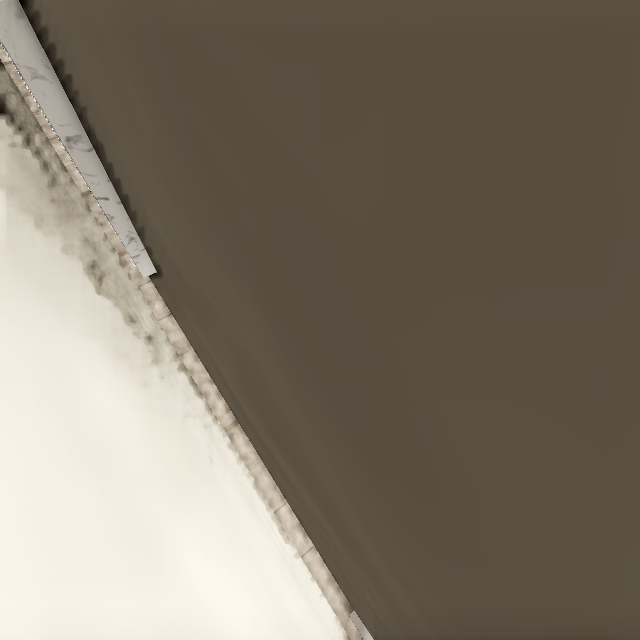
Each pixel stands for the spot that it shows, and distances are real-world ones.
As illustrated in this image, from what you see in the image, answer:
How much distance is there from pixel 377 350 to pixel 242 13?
80 mm

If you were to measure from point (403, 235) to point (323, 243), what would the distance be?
1.19 inches

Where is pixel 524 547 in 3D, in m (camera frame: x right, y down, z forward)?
(0.049, 0.054, 0.082)

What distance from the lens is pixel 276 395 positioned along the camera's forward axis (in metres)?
0.29

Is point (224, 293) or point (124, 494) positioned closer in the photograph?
point (124, 494)

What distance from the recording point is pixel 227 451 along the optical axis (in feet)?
4.01

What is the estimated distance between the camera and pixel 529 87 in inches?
1.40

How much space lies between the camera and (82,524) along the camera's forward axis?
12.1cm

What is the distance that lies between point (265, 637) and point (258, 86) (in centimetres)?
35.0

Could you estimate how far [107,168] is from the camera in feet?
1.85

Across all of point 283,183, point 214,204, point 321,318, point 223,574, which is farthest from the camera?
point 223,574

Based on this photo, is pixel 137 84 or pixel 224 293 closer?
pixel 137 84

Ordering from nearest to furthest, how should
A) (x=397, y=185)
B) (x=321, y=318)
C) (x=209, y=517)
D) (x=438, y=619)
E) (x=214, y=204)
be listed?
(x=397, y=185) → (x=321, y=318) → (x=214, y=204) → (x=438, y=619) → (x=209, y=517)

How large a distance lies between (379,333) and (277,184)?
0.158ft

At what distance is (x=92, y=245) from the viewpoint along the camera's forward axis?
0.84 m

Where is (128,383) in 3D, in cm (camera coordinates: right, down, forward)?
(-17.9, 5.9, 32.5)

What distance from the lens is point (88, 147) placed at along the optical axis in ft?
1.91

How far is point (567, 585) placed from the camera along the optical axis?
7.5cm

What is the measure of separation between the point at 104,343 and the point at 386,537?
291 millimetres

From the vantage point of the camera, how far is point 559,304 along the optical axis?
0.147 ft

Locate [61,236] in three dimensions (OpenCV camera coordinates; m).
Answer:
(-0.341, -0.110, 0.457)

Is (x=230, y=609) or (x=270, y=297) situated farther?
(x=230, y=609)

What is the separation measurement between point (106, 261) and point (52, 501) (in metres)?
1.03
